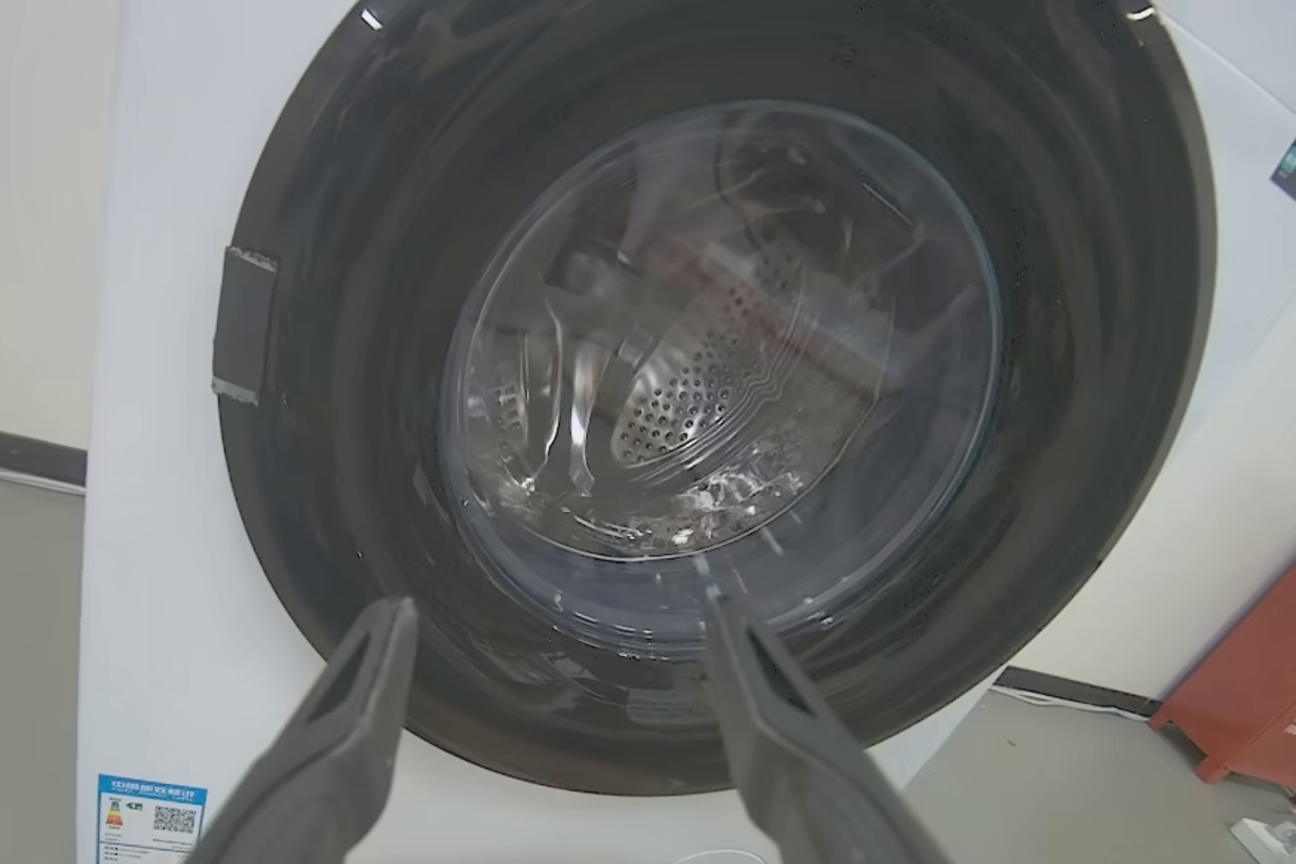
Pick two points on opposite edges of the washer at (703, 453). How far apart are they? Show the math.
Real span ~ 55.5 cm
Opposite edges: (92, 435), (1157, 468)
Span in pixels = sqrt((1157 - 92)**2 + (468 - 435)**2) = 1066 px
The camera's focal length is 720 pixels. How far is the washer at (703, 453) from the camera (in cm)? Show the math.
Depth = focal length * real span / span in pixels = 720 * 55.5 / 1066 = 37.5 cm
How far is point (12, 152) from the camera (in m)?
0.818
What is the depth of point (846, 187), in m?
0.342
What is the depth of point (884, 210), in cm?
34.9
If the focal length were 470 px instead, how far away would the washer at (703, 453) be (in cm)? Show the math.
Depth = focal length * real span / span in pixels = 470 * 55.5 / 1066 = 24.5 cm
